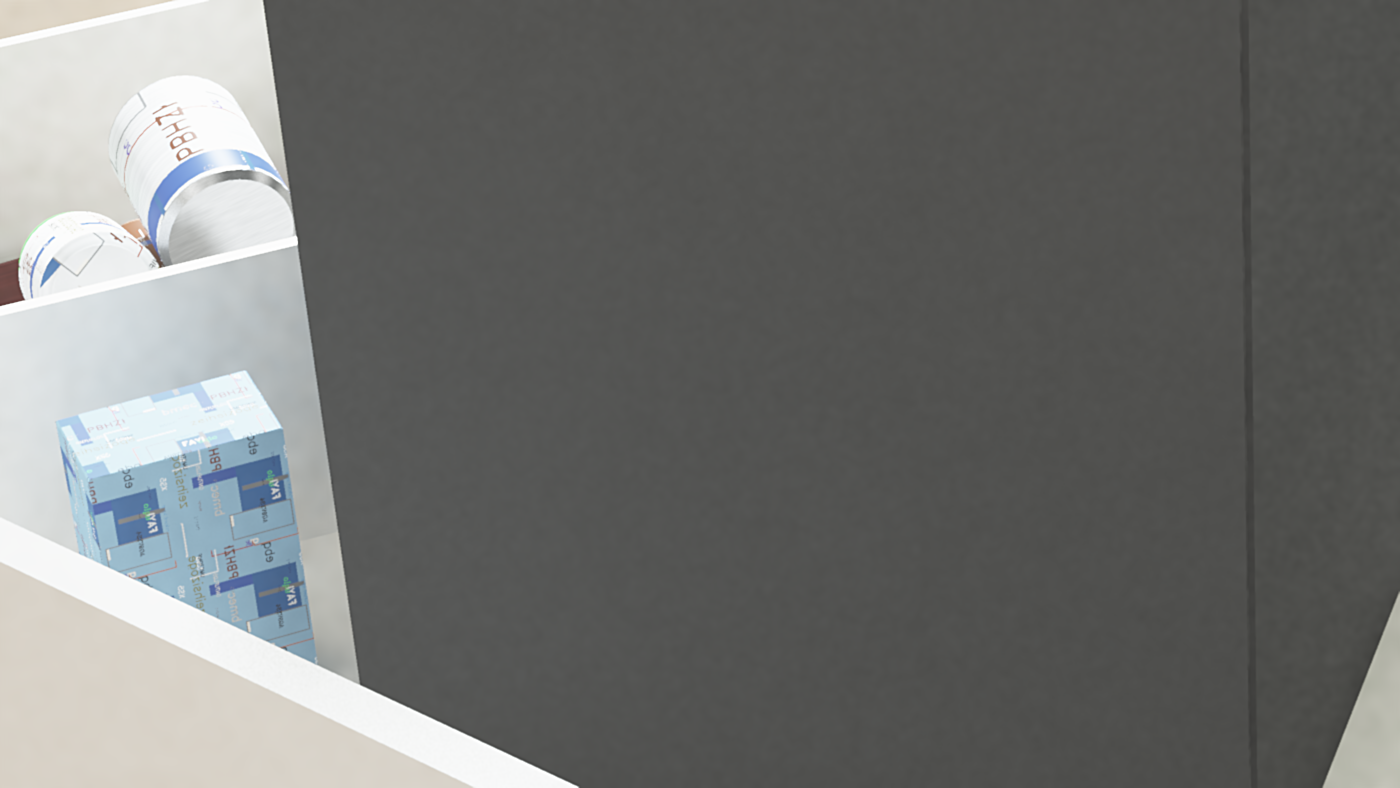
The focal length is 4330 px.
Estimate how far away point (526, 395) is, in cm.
186.5
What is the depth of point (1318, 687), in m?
1.944
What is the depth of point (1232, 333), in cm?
172.5
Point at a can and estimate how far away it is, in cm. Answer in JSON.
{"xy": [197, 172], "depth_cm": 219.9}
